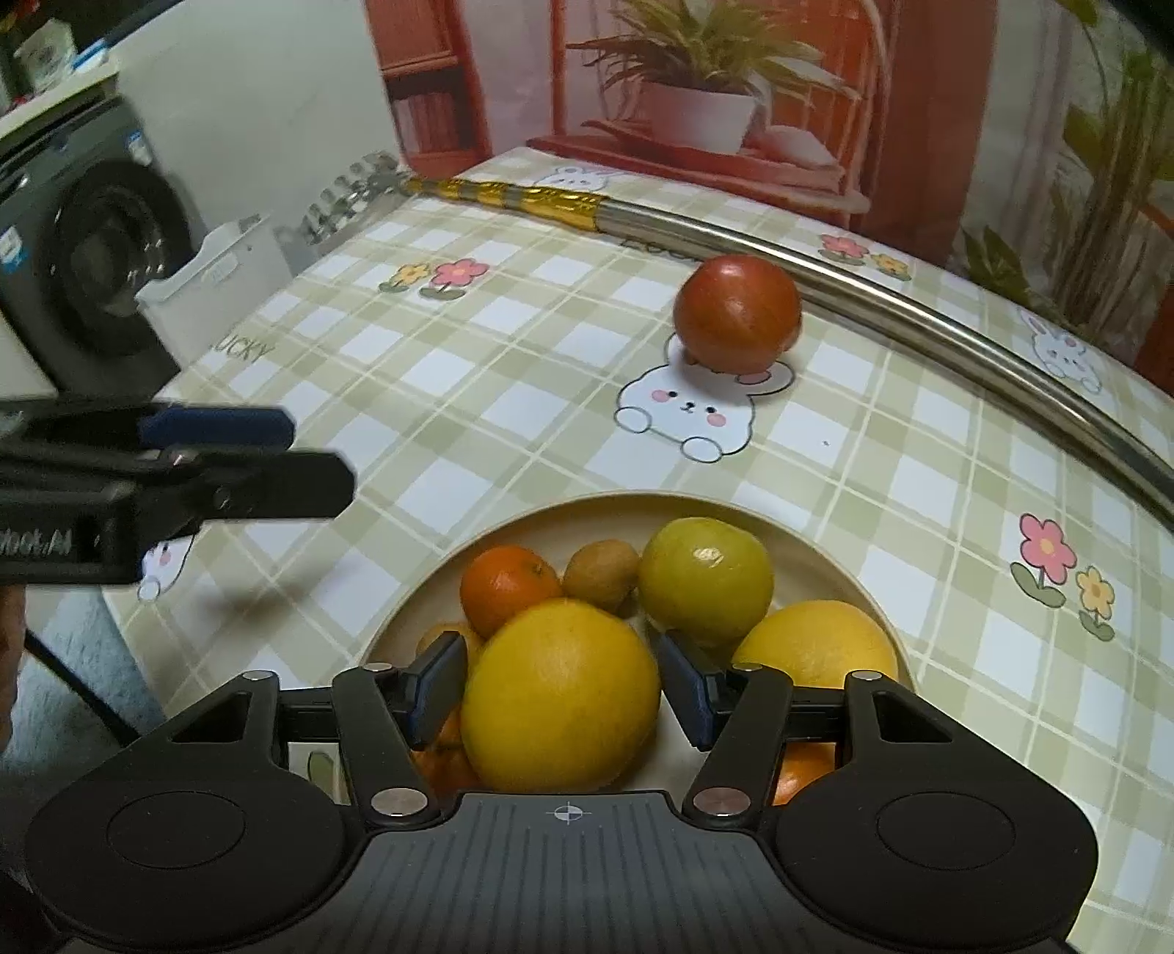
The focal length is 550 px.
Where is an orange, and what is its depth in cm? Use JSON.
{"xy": [507, 581], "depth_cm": 19.4}
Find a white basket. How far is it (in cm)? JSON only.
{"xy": [238, 269], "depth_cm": 96.3}
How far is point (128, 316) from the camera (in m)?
0.89
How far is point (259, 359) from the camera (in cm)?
36.4
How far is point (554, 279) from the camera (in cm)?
36.6
